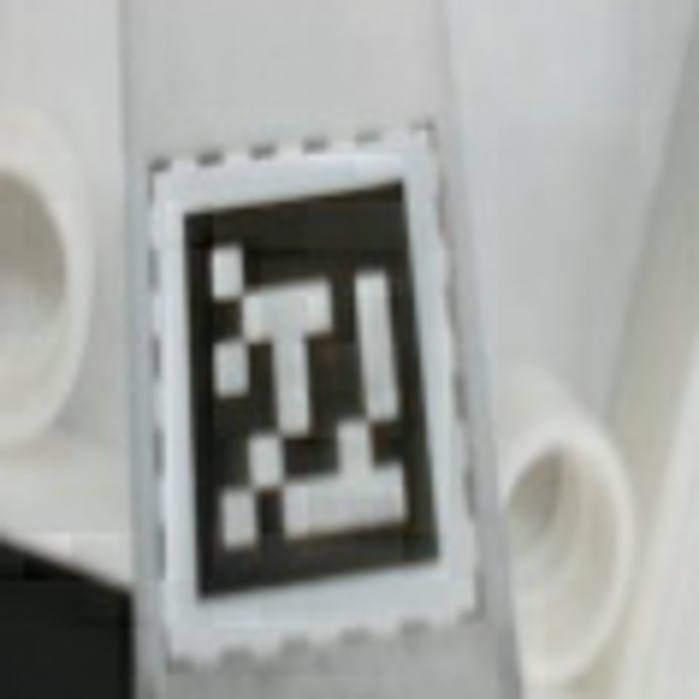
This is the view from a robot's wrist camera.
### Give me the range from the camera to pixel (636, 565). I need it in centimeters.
20.2 cm, roughly.

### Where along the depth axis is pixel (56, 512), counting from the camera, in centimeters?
17.8 cm, roughly.

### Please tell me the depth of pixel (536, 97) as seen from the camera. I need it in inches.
Pixel (536, 97) sits about 8.2 in away.

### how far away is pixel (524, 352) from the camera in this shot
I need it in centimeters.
I'd say 21.6 cm.

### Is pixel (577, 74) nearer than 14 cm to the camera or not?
No

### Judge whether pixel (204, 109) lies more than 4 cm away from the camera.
Yes

